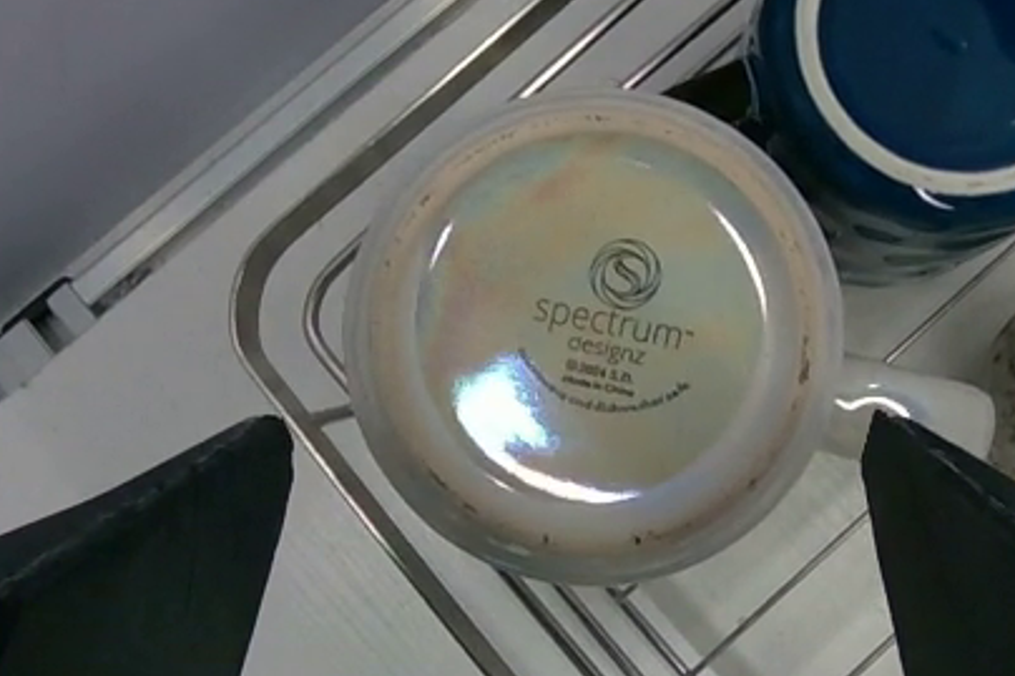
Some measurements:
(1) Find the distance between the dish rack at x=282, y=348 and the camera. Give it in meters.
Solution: 0.311 m
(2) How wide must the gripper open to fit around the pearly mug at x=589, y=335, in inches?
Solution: 3.3 in
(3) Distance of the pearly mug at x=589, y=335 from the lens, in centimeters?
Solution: 16.7 cm
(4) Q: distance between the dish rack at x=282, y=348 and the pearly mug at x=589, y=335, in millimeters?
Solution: 176 mm
